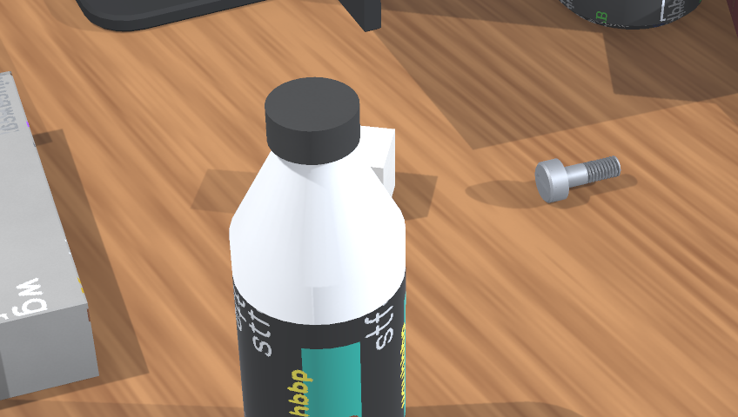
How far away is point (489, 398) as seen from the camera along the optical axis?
0.649m

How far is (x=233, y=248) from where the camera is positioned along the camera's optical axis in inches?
21.28

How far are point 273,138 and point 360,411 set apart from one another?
0.109 m

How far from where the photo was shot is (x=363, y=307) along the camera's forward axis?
1.762 ft

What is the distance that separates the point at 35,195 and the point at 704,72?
345 millimetres

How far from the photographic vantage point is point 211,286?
2.308 feet

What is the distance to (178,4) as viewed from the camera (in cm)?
86.5

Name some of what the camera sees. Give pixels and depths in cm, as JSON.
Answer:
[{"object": "bottle", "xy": [318, 267], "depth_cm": 52.4}]

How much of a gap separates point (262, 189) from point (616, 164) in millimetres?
262

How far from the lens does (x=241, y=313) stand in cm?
55.4

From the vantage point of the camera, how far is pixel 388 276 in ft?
1.768

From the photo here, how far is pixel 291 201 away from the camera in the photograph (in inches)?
20.52

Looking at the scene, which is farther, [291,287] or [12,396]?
[12,396]

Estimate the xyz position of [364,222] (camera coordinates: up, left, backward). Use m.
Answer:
(-0.005, 0.002, -0.527)

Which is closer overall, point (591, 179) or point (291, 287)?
point (291, 287)

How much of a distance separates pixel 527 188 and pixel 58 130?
0.751 feet

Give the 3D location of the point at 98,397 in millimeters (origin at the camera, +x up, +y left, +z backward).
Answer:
(-75, 107, -652)

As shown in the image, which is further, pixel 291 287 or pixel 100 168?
pixel 100 168
